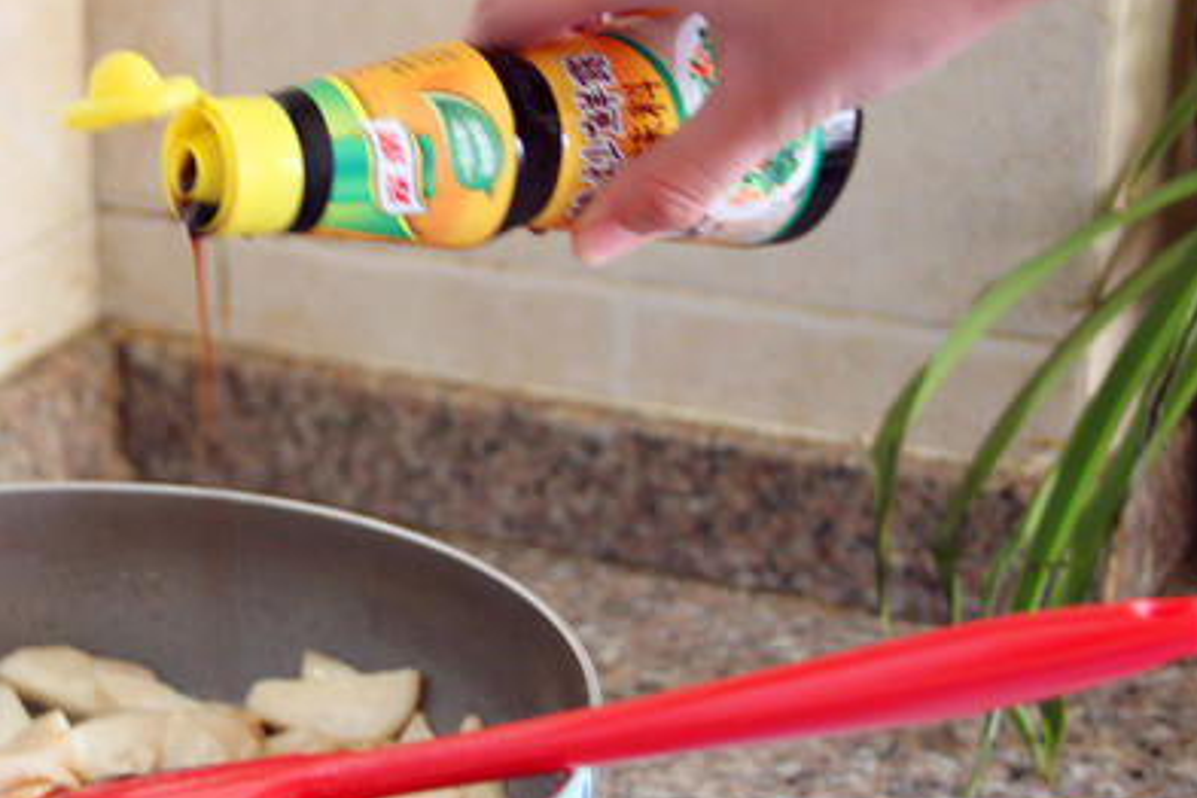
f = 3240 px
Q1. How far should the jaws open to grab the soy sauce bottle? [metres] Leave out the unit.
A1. 0.050

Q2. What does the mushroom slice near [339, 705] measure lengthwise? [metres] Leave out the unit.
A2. 0.047

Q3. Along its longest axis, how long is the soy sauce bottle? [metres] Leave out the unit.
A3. 0.194

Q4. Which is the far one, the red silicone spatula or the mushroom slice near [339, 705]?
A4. mushroom slice

